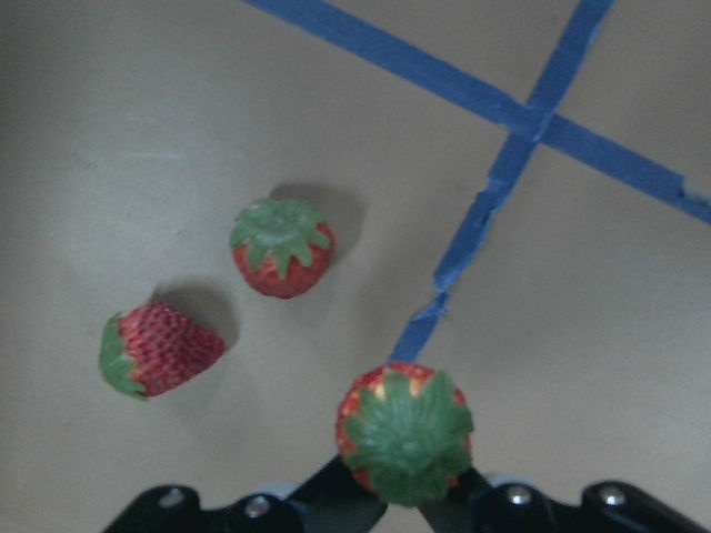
Seen from the camera, the point at (640,441) lies at a depth of 0.20 m.
The held strawberry located at (404,434) has a depth from the camera of 0.11 m.
The range from the camera to the point at (168,280) is 0.18 m.
How much farther the upright strawberry located at (280,247) is than the point at (612,500) from the camera: 0.04 m.
Going straight from the upright strawberry located at (280,247) to the held strawberry located at (404,434) covers 0.06 m.
The distance from the camera to the point at (134,219) comes out to 0.18 m.
The scene depth at the point at (547,430) is 0.20 m.
